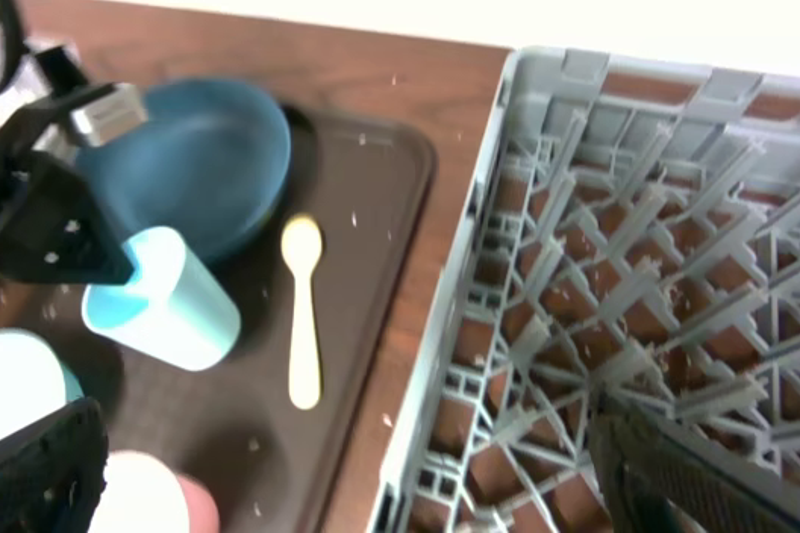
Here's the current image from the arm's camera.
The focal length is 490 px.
If this photo were printed as a transparency, would the light blue cup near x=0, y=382 appear on the left or right when viewed face-down?
right
When the gripper slides sideways to push the light blue cup, which side of the gripper trails, left or right, from the camera's view?
right
